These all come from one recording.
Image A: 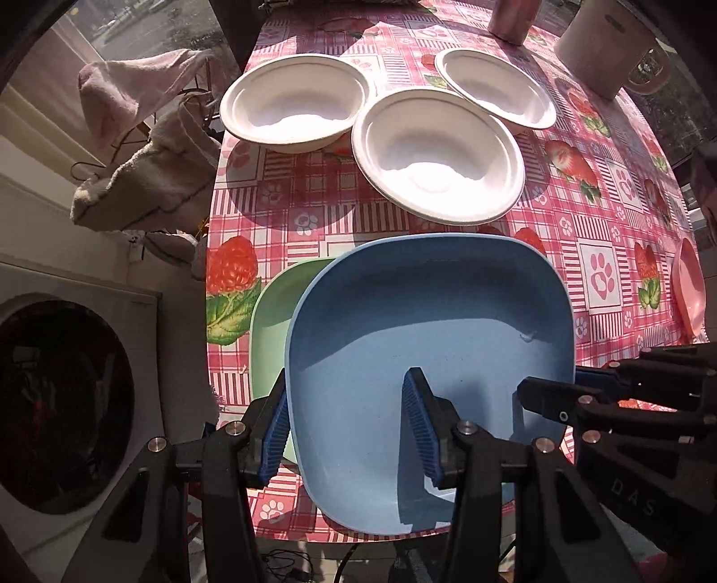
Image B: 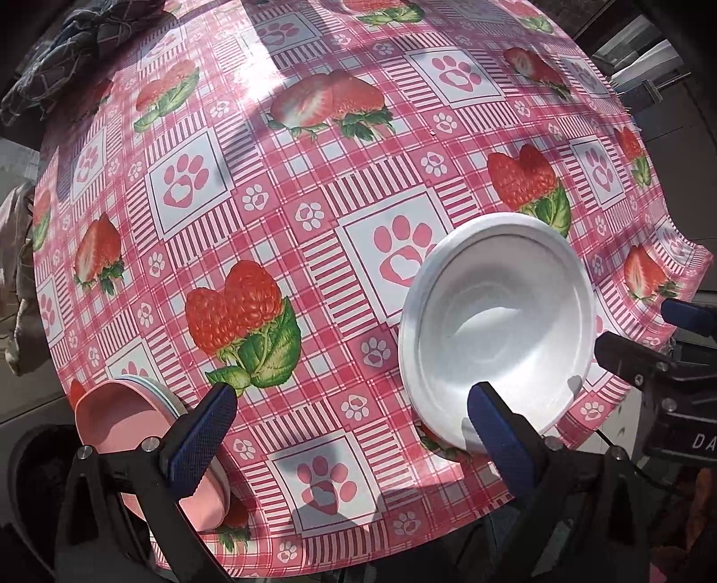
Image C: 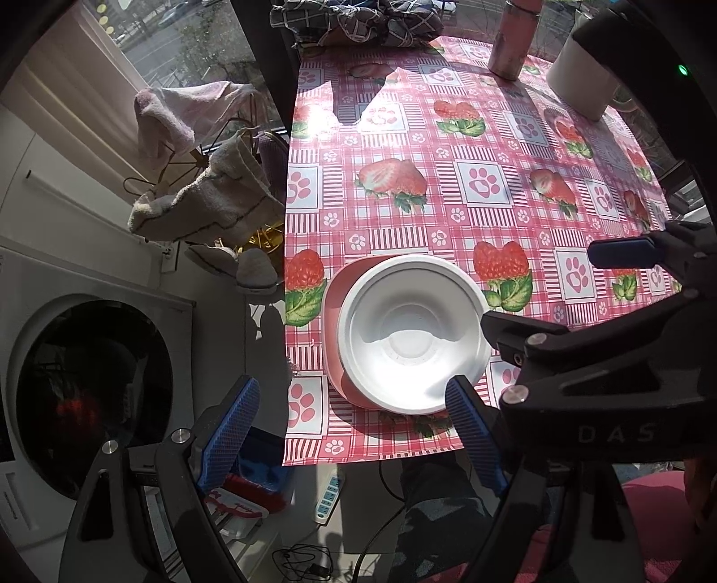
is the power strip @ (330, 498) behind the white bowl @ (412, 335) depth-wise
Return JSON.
{"result": true}
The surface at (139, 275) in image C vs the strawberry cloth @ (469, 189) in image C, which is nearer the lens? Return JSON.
{"result": "strawberry cloth @ (469, 189) in image C"}
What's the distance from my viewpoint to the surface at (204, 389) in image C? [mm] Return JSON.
{"result_mm": 825}
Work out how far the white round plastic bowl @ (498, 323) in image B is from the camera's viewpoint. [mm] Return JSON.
{"result_mm": 167}
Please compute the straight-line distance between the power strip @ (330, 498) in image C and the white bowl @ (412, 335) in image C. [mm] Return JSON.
{"result_mm": 782}
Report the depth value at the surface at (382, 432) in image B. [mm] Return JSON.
{"result_mm": 176}
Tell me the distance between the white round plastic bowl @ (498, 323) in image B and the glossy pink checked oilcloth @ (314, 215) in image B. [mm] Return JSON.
{"result_mm": 141}
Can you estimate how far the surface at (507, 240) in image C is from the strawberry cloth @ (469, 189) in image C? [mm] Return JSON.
{"result_mm": 80}
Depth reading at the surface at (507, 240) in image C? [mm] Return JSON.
{"result_mm": 288}
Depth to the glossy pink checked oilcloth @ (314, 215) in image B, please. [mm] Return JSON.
{"result_mm": 170}
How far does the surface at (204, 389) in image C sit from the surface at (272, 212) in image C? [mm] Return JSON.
{"result_mm": 669}
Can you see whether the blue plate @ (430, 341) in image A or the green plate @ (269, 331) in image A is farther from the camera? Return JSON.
{"result": "green plate"}
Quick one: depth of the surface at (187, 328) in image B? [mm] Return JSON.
{"result_mm": 173}
